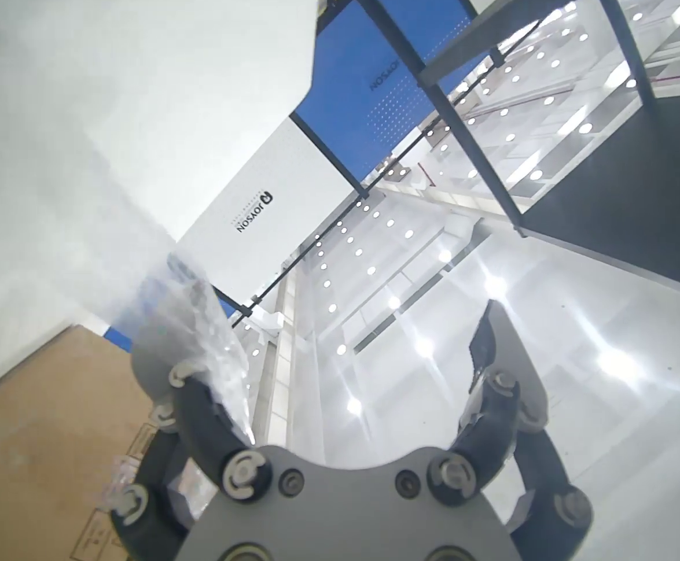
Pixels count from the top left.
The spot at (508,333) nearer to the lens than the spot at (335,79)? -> Yep
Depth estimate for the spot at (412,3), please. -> 1.70 metres
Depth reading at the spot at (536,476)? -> 0.06 metres
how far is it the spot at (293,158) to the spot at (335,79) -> 0.59 metres
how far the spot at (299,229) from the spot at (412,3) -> 1.70 metres
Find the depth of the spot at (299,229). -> 2.32 metres
